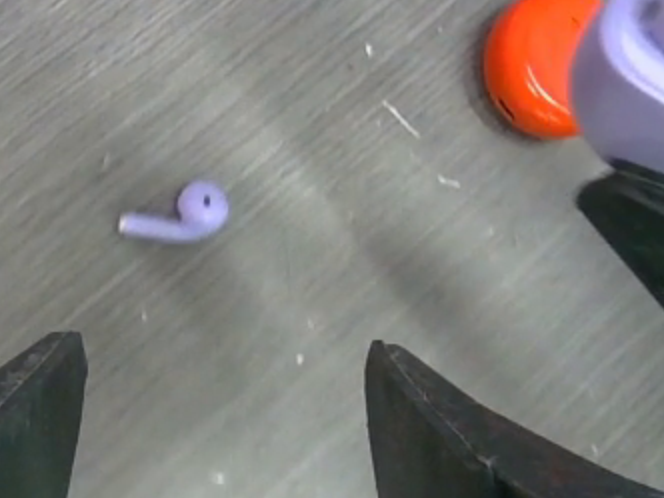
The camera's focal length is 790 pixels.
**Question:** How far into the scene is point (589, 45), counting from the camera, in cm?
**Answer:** 11.3 cm.

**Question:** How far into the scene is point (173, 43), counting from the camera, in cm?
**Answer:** 24.1 cm.

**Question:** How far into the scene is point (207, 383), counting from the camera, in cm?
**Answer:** 24.0 cm.

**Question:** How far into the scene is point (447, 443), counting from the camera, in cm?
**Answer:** 9.6 cm.

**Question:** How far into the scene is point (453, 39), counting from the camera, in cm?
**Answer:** 27.1 cm.

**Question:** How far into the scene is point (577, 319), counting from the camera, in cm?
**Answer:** 28.2 cm.

